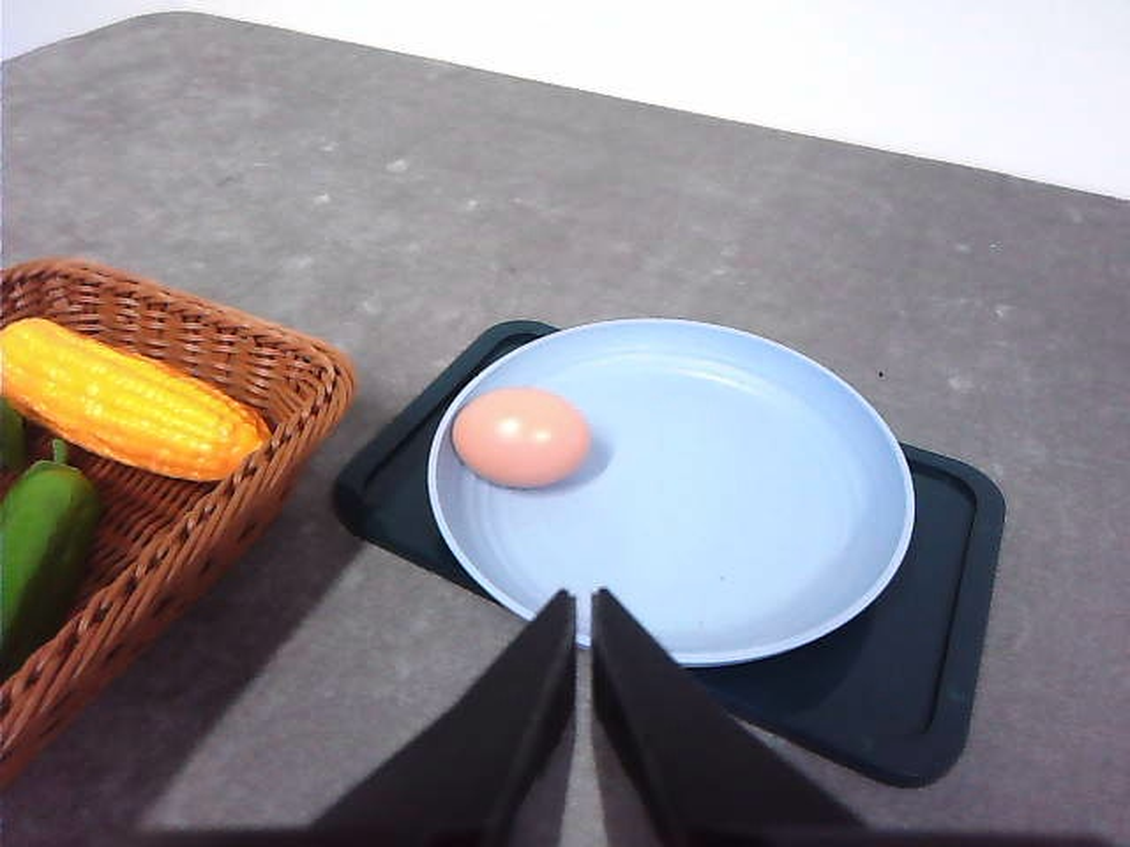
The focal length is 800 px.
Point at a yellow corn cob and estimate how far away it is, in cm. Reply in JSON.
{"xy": [122, 403], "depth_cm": 32.1}
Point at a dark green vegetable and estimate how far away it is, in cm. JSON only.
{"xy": [37, 528], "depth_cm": 28.6}
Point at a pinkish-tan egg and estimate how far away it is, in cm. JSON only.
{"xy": [519, 436], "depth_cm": 32.9}
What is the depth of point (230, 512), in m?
0.272
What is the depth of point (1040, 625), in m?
0.319
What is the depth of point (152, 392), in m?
0.323
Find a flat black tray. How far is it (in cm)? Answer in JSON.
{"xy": [919, 690], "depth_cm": 29.2}
